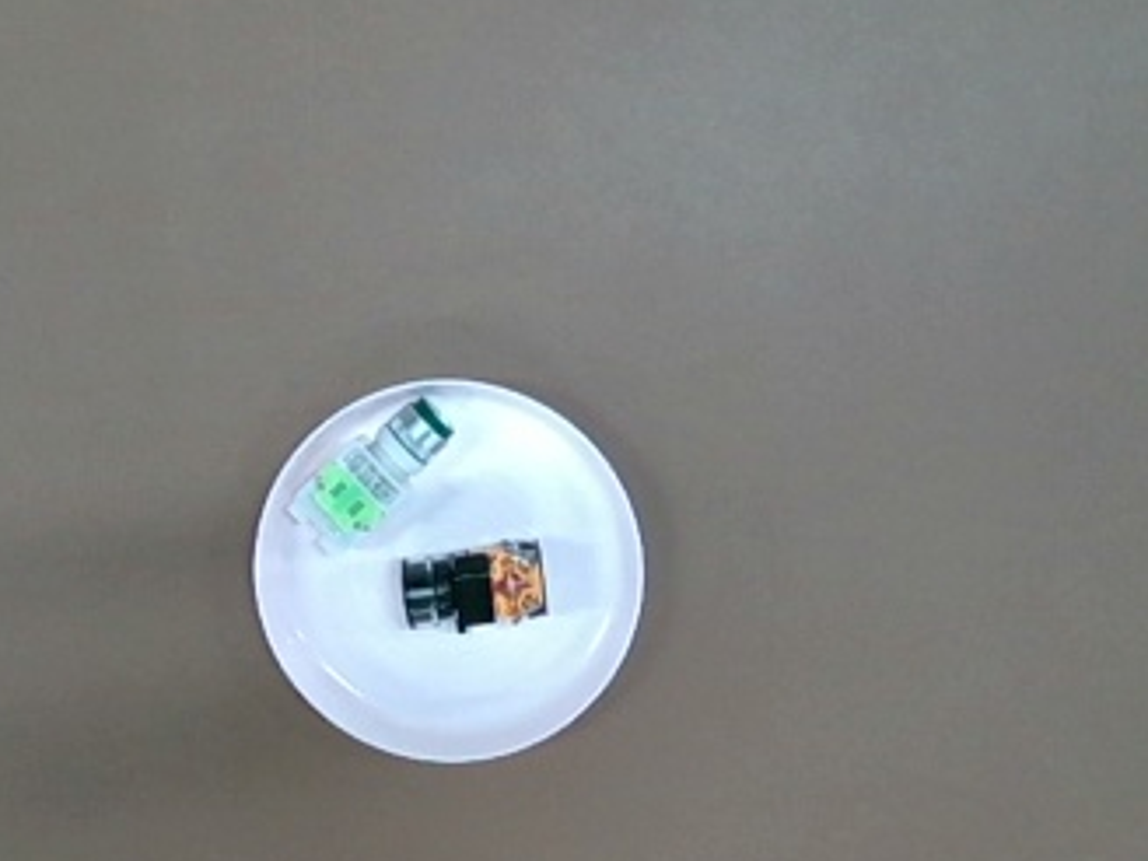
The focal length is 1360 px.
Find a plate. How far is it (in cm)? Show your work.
Position in the image: (435, 694)
Edges: (311, 434), (586, 708)
Size in the image = sqrt((586 - 311)^2 + (708 - 434)^2) = 388 px
True size ≈ 18.5 cm
Distance = focal length * true size / size in the image = 1360 * 18.5 / 388 = 64.8 cm
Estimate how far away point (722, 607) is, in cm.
65.4
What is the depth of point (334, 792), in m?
0.682
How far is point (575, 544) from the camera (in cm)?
64.9
